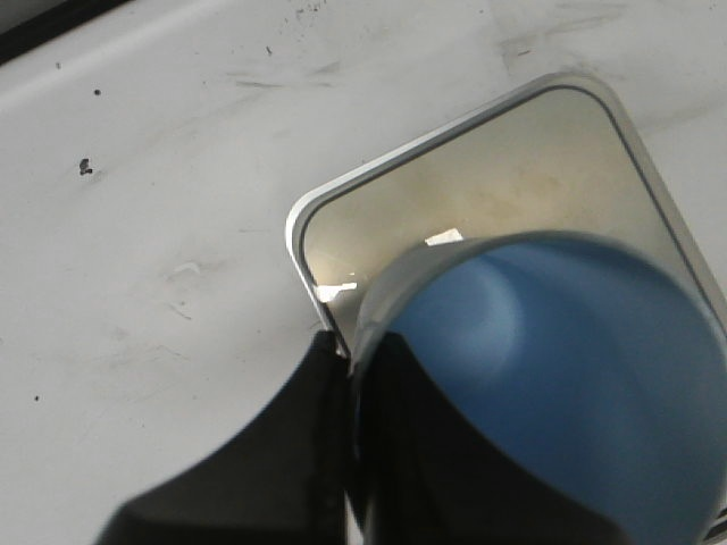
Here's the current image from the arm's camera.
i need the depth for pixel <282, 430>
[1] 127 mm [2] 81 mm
[2] 81 mm

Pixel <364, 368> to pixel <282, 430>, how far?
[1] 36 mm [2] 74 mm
[1] 36 mm

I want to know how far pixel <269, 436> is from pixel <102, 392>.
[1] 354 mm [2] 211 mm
[2] 211 mm

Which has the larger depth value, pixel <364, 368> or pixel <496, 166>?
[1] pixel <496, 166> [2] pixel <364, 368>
[1] pixel <496, 166>

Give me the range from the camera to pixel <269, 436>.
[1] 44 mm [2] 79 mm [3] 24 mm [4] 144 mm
[2] 79 mm

